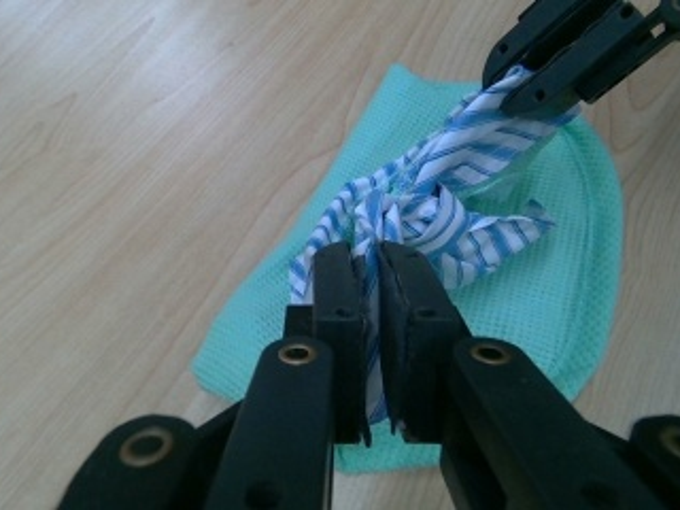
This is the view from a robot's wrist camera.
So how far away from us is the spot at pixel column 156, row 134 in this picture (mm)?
~241 millimeters
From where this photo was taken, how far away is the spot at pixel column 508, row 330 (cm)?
~18.0 centimeters
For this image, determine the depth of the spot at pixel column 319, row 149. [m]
~0.229 meters
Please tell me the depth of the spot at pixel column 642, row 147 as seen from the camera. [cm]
~21.3 centimeters
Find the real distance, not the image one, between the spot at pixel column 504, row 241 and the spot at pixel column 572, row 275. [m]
~0.045 meters
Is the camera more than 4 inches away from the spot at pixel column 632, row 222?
yes
